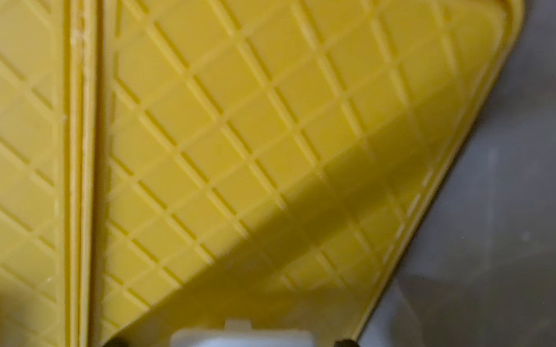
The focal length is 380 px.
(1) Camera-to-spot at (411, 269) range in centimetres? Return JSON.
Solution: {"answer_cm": 9.9}
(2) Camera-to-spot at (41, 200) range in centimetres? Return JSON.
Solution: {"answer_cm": 6.4}
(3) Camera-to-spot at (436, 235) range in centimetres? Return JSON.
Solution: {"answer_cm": 9.3}
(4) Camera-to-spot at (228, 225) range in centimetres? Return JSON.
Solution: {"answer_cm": 7.8}
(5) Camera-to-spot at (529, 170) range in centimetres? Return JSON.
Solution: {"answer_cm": 7.5}
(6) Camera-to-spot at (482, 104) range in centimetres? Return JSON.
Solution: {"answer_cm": 8.1}
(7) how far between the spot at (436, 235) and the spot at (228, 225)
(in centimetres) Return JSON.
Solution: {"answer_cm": 4.8}
